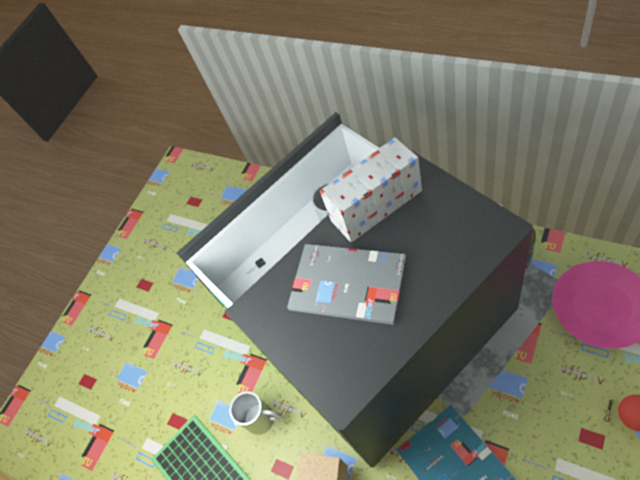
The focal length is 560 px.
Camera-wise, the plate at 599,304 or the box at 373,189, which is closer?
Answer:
box
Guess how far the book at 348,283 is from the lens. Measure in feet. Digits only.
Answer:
3.2
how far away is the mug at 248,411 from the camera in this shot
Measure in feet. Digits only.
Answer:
4.1
